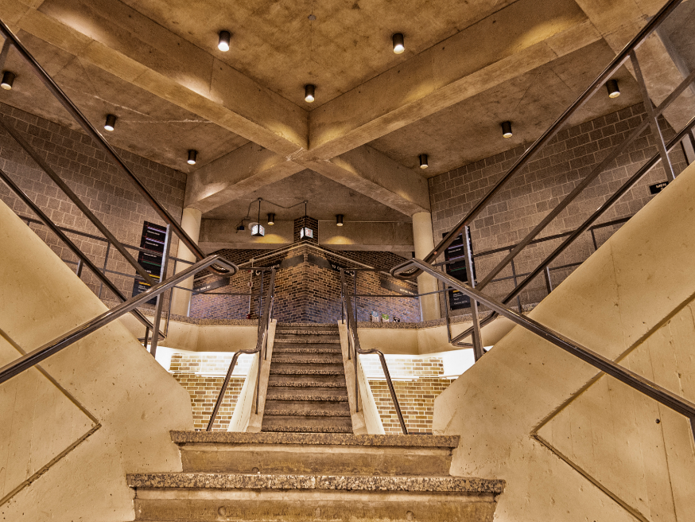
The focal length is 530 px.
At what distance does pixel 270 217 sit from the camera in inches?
448

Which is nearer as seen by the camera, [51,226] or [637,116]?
[51,226]

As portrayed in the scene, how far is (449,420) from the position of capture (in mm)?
2911

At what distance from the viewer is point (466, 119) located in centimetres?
816

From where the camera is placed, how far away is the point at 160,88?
5817 millimetres

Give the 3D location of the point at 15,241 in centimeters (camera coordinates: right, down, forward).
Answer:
(-114, -7, 174)

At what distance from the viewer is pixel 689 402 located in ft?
4.38

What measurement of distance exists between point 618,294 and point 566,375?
37 centimetres

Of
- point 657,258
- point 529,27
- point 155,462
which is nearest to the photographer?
point 657,258

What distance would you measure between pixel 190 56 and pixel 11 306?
4.98 meters

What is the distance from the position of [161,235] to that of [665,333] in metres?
8.93

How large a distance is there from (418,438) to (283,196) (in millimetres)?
8438

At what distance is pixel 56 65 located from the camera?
6595mm

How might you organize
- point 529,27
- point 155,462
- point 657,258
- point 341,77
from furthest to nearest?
point 341,77 → point 529,27 → point 155,462 → point 657,258

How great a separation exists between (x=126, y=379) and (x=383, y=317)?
35.1ft

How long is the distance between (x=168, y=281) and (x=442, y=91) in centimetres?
456

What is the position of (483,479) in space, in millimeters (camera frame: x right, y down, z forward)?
(529, 848, 2137)

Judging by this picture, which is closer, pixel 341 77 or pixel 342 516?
pixel 342 516

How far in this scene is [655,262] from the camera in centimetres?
172

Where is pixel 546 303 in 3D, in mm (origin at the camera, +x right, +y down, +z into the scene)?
(826, 172, 2245)

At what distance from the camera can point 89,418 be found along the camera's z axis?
6.63 feet

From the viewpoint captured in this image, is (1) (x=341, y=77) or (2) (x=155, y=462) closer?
(2) (x=155, y=462)

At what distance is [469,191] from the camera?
30.6 ft
